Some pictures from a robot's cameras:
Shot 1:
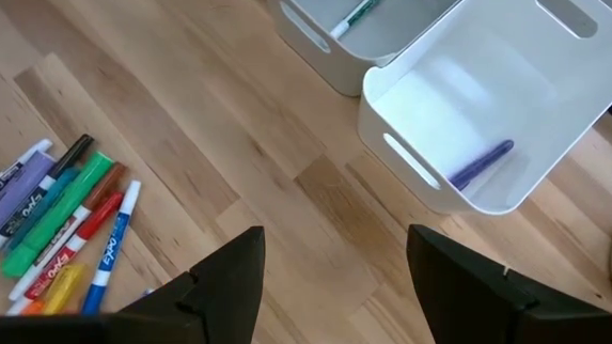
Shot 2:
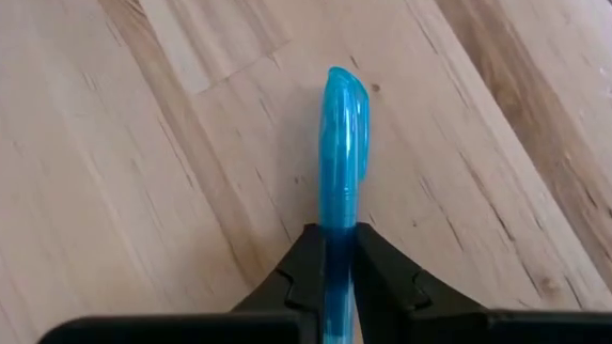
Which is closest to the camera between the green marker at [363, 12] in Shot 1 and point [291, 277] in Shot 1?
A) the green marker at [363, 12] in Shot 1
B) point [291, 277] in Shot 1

B

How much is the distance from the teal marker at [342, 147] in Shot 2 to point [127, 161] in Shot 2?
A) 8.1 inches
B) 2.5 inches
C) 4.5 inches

B

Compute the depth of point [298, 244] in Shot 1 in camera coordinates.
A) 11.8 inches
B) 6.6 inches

A

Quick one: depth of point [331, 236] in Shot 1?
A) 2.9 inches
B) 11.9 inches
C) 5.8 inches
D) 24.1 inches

B

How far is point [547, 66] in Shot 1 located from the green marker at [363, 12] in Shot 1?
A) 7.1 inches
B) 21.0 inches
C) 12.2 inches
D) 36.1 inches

A

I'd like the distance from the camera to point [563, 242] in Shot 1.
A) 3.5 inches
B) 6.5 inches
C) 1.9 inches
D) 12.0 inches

D

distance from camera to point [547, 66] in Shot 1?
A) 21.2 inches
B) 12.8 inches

B

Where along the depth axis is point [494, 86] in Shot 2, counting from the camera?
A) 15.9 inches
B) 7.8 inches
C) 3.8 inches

C

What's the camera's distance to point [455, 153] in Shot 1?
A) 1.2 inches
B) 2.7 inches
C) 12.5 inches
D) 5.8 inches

C

